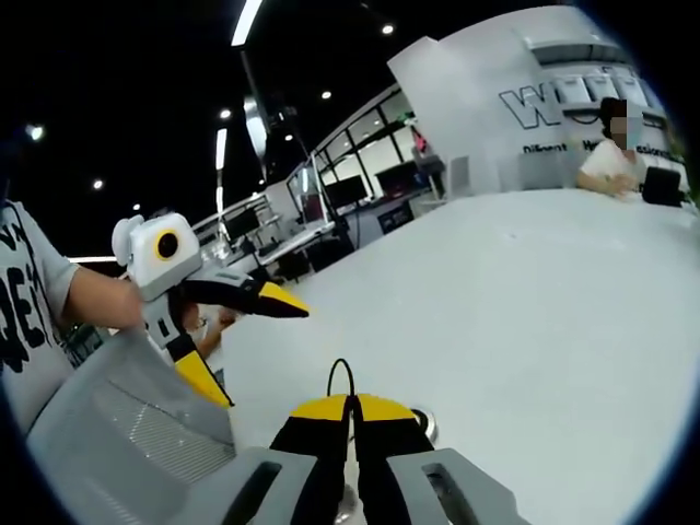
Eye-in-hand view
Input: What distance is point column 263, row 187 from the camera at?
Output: 4307 millimeters from the camera.
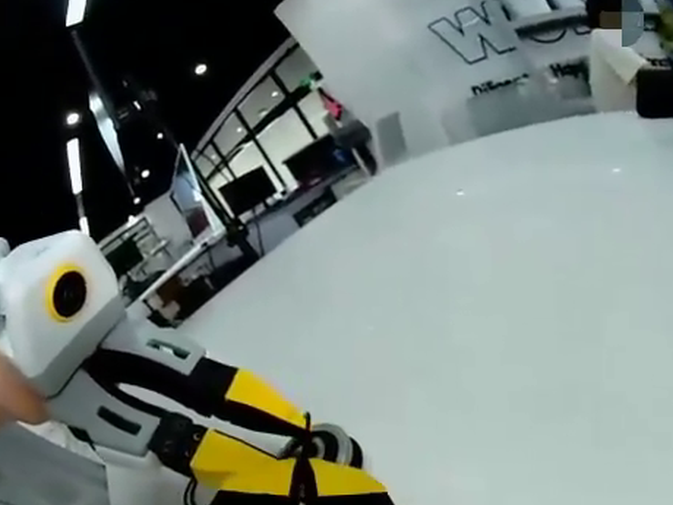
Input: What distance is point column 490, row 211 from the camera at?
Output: 345 millimeters from the camera.
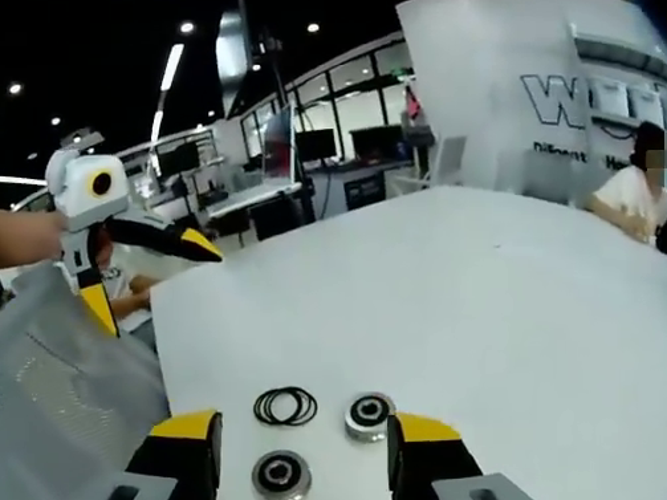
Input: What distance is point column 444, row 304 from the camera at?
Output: 350 millimeters from the camera.
